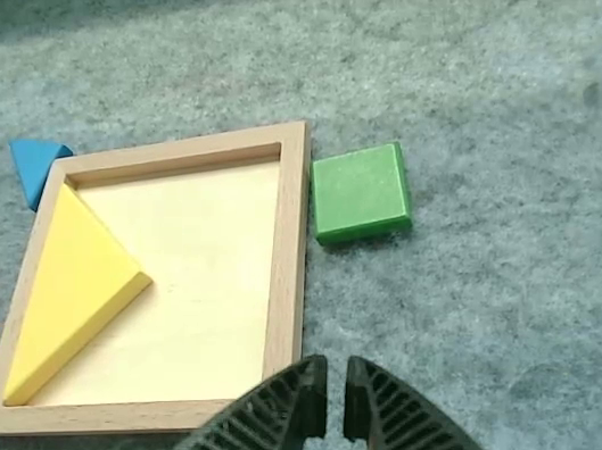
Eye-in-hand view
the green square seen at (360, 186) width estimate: 3.4 cm
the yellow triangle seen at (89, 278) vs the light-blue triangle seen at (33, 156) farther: The light-blue triangle
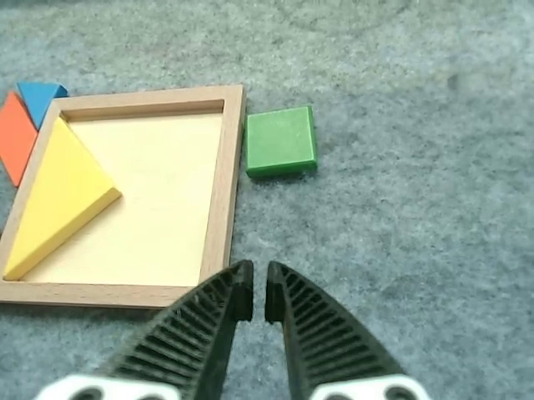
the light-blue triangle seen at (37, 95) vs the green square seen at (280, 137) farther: The light-blue triangle
